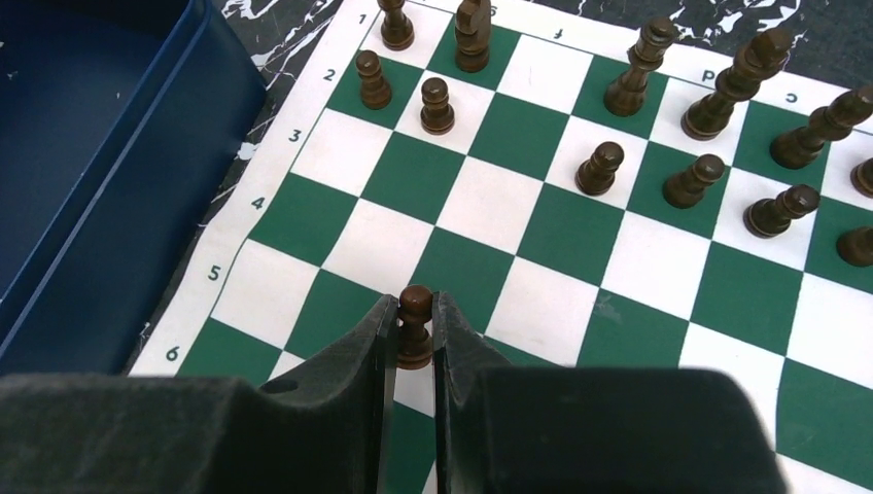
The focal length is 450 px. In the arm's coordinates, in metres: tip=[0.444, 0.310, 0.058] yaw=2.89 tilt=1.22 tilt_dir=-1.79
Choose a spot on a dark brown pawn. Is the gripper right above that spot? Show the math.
Dark brown pawn: at (768, 216)
Spot straight below the gripper: (413, 304)
Offset right in the picture ≈ 0.140 m
Offset up in the picture ≈ 0.038 m
Picture right, in the arm's axes = (cos(yaw), sin(yaw)) = (cos(2.89), sin(2.89)) = (-0.969, 0.249)
Picture up, in the arm's axes = (-sin(yaw), cos(yaw)) = (-0.249, -0.969)
Move = offset right · picture right + offset up · picture up = 0.140 · (-0.969, 0.249) + 0.038 · (-0.249, -0.969) = (-0.145, -0.002) m
Target = tip + move = (0.444, 0.310) + (-0.145, -0.002) = (0.299, 0.308) m
Length of the move = √((-0.145)² + (-0.002)²) = 0.145 m
Lined up (within 0.02 m)? 0.145 ≥ 0.02, so no
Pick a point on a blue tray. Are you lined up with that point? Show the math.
Blue tray: at (119, 195)
Spot straight below the gripper: (413, 304)
Offset right in the picture ≈ -0.105 m
Offset up in the picture ≈ 0.040 m
Picture right, in the arm's axes = (cos(yaw), sin(yaw)) = (cos(2.89), sin(2.89)) = (-0.969, 0.249)
Picture up, in the arm's axes = (-sin(yaw), cos(yaw)) = (-0.249, -0.969)
Move = offset right · picture right + offset up · picture up = -0.105 · (-0.969, 0.249) + 0.040 · (-0.249, -0.969) = (0.092, -0.065) m
Target = tip + move = (0.444, 0.310) + (0.092, -0.065) = (0.536, 0.245) m
Length of the move = √(0.092² + (-0.065)²) = 0.113 m
Lined up (within 0.02 m)? 0.113 ≥ 0.02, so no
